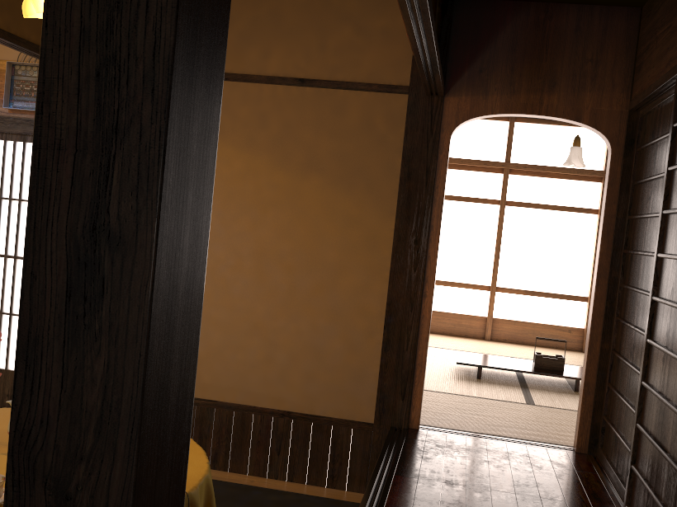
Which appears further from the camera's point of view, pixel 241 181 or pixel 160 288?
pixel 241 181

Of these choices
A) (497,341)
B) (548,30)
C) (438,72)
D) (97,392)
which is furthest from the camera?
(497,341)

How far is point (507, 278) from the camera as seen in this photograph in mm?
12514

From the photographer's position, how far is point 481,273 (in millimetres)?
12560

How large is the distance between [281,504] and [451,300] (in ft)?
28.7

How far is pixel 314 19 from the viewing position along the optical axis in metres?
4.45

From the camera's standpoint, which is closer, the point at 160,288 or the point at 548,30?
the point at 160,288

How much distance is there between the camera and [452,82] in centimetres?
432

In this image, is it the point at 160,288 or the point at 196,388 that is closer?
the point at 160,288

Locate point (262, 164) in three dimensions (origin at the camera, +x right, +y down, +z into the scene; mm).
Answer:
(-472, -551, 4536)

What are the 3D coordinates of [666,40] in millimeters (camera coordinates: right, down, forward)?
(1568, -1018, 3478)

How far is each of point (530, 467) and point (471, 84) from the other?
219 cm

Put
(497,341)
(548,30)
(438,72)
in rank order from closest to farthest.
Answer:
(438,72)
(548,30)
(497,341)

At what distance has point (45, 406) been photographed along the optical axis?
55 centimetres

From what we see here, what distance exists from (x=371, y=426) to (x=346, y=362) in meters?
0.42

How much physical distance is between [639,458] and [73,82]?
10.7 ft

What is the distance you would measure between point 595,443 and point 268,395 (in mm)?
1972

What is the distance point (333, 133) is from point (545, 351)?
4.64 meters

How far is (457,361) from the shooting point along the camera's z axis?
6213 mm

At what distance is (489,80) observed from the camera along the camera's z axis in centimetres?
429

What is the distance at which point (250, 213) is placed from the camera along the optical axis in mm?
4555

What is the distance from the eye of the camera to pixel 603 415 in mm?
4178

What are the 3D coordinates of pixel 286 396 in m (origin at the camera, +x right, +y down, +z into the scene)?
(-0.33, 0.89, 4.55)
